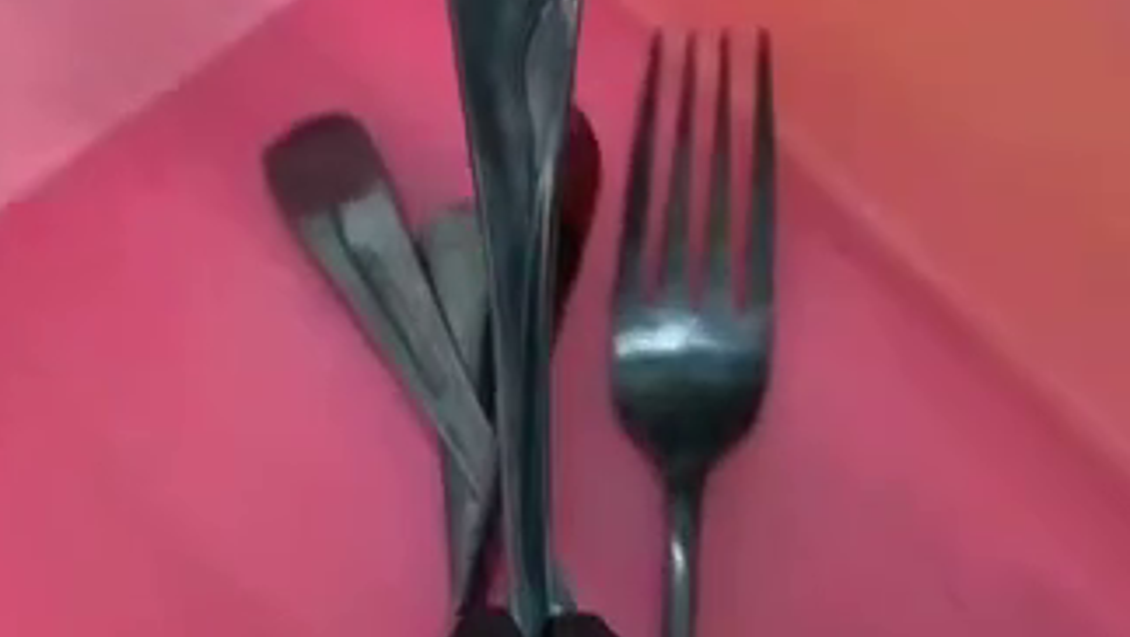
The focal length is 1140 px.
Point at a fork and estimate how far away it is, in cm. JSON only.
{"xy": [694, 309], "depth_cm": 17.6}
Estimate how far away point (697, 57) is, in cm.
19.1
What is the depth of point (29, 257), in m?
0.209
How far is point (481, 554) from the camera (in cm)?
17.1
